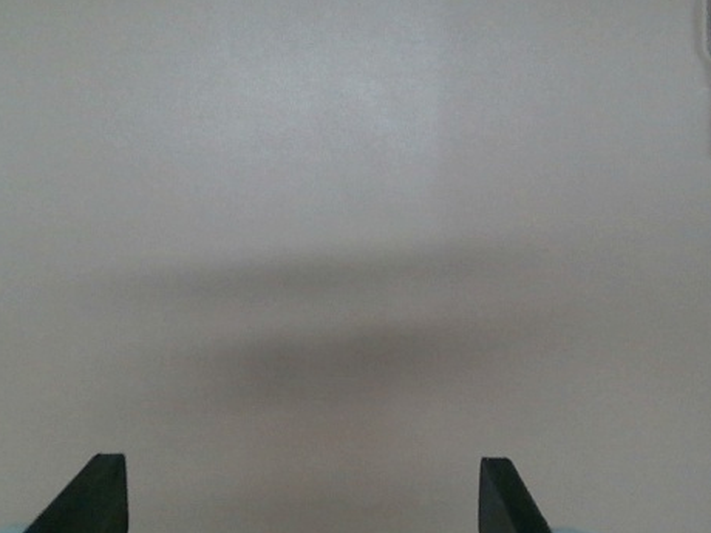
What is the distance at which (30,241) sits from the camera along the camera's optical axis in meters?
0.52

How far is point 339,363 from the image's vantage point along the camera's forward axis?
0.54m

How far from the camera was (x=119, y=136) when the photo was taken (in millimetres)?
503

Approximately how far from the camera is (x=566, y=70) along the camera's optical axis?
507 mm

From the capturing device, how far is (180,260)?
0.52m

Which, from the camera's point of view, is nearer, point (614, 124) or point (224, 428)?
point (614, 124)

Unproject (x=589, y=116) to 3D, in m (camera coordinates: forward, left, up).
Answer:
(0.515, -0.202, 0.130)

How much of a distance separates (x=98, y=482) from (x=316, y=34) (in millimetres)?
435

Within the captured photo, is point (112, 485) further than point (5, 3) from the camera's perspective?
No

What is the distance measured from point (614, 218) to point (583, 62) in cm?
13.8

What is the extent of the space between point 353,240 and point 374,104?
118 mm

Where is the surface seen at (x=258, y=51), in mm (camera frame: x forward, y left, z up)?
(495, 81, 181)

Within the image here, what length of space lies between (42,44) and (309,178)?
0.25m

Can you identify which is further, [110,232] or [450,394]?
[450,394]

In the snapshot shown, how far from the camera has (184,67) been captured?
495mm

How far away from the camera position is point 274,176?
514mm

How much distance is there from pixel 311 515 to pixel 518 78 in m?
0.44

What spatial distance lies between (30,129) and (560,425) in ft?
1.77

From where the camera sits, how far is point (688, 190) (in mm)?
529

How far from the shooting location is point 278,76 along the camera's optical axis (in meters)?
0.50

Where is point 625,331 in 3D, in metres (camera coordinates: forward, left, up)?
(0.549, -0.244, -0.059)
